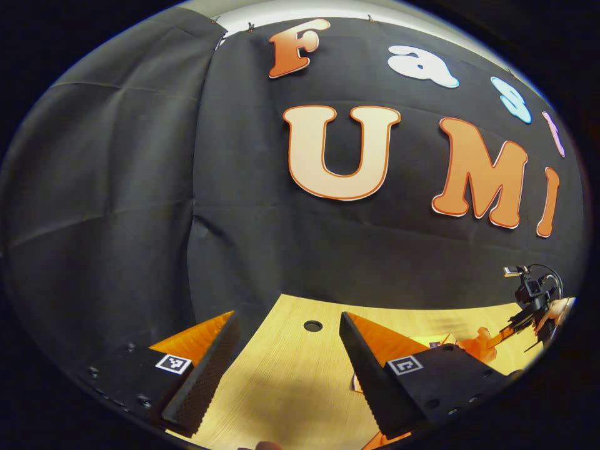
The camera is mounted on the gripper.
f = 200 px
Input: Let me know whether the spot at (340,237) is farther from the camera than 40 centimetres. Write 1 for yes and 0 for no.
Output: 1
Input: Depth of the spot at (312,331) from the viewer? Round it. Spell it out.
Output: Forty-nine centimetres.
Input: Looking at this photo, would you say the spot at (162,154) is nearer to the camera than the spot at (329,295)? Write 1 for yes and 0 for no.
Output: 1
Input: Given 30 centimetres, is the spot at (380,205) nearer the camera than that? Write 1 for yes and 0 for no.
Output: 0
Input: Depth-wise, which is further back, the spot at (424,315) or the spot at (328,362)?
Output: The spot at (424,315).
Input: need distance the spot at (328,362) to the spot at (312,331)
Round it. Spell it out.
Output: Thirteen centimetres.
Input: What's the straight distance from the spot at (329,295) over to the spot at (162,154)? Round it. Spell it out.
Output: Seventy-five centimetres.
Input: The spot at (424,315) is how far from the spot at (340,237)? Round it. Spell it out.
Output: Forty-four centimetres.
